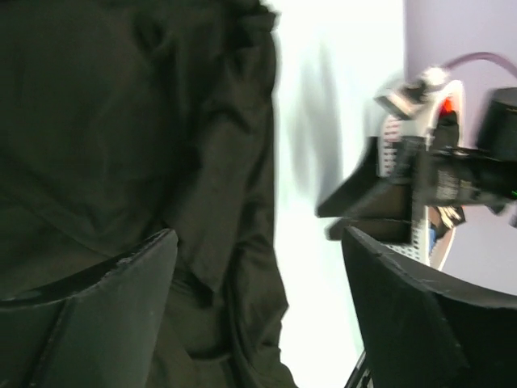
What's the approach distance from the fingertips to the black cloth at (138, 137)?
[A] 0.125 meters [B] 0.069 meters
[B] 0.069 meters
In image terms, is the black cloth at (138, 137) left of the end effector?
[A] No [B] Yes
[B] Yes
